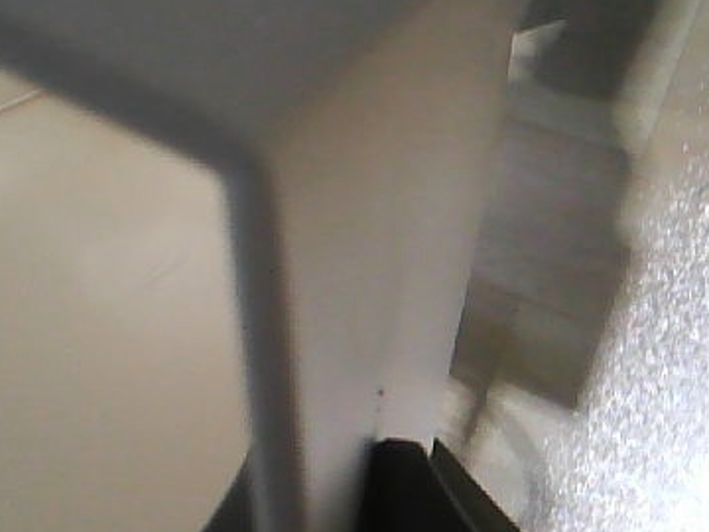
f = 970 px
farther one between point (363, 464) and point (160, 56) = point (363, 464)
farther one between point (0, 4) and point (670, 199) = point (670, 199)
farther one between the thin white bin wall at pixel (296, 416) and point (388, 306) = point (388, 306)
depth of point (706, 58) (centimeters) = 63
